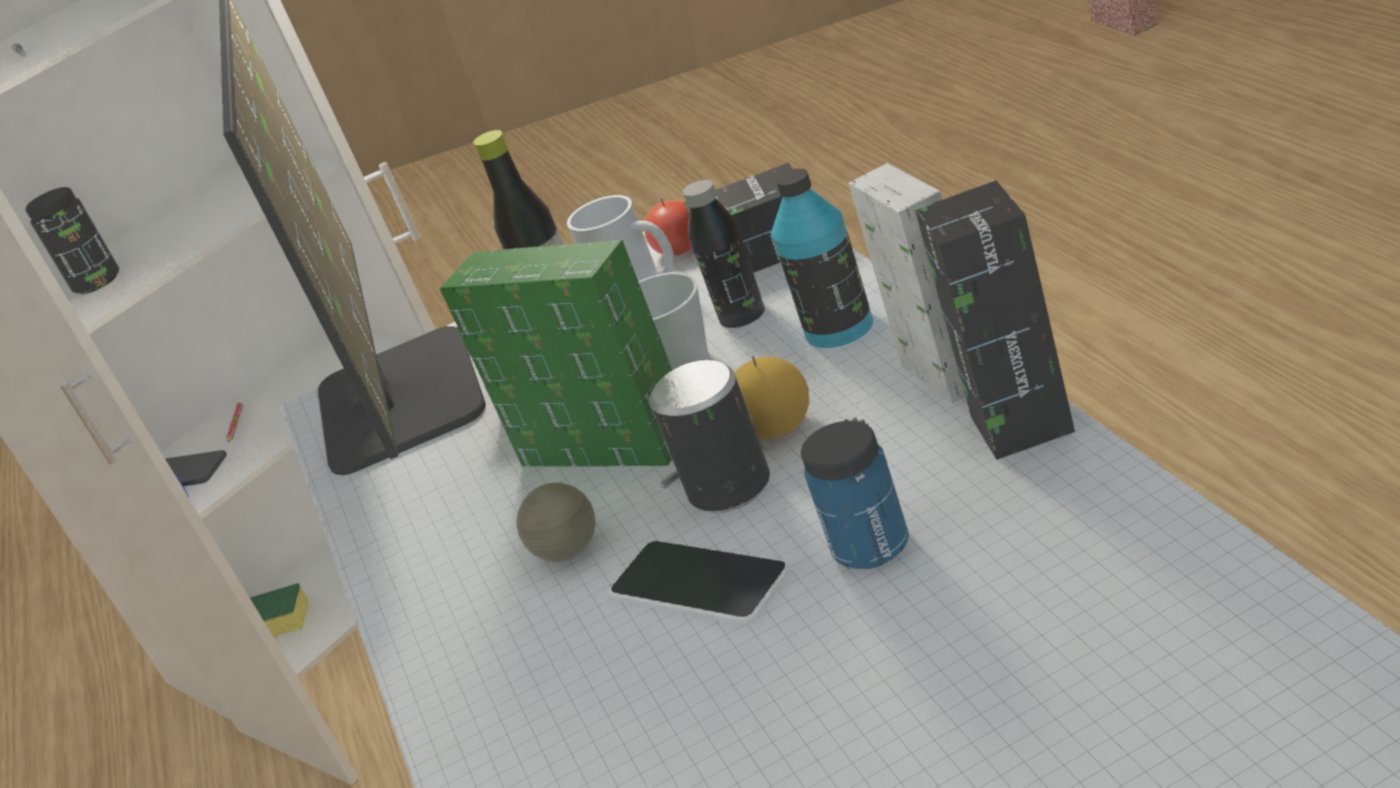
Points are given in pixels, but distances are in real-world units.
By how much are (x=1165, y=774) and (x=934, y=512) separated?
32.5cm

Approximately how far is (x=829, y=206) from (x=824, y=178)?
186.0 centimetres

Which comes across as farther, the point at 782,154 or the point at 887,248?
the point at 782,154

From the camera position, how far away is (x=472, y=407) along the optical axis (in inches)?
62.31

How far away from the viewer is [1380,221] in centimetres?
250.4

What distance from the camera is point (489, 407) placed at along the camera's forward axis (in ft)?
5.226

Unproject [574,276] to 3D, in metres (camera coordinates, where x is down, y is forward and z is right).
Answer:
(-0.098, 1.312, -0.105)

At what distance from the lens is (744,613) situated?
1.189 metres

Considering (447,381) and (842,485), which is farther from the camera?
(447,381)

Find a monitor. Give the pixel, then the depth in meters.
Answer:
(329,279), 1.452 meters

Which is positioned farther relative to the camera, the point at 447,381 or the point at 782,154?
the point at 782,154

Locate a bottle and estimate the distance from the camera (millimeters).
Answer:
(819, 265), 1434 millimeters

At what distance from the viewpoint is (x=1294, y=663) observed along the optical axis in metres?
0.994

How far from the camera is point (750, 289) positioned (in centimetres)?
155.5

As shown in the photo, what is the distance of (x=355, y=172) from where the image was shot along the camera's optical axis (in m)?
2.034

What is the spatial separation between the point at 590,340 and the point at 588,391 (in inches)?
2.30

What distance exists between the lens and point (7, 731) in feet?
8.275

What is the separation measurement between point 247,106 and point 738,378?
0.500 metres

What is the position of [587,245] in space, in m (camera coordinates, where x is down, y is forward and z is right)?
(-0.128, 1.354, -0.097)
